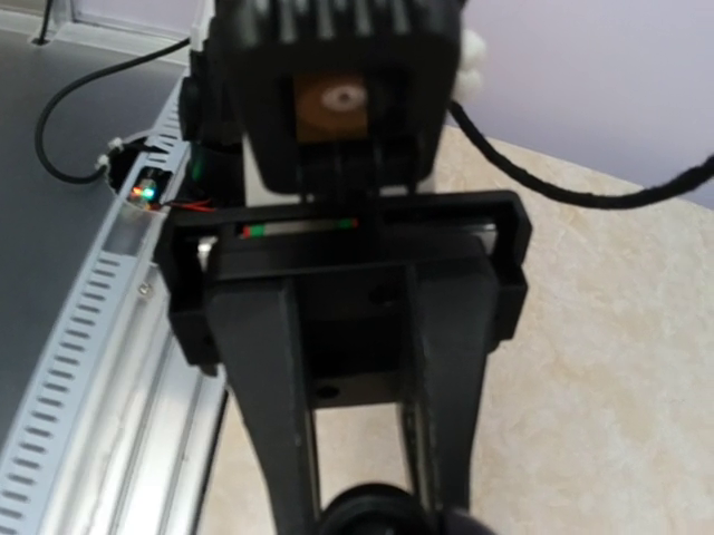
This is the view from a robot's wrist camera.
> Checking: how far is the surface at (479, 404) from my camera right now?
I'd say 120 millimetres.
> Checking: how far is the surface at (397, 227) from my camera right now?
I'd say 143 millimetres.
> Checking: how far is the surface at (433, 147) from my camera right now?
I'd say 98 millimetres.
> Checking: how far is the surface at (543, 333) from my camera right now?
I'd say 480 millimetres.
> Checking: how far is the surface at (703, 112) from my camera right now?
I'd say 618 millimetres.
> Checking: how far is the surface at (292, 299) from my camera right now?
I'd say 128 millimetres.
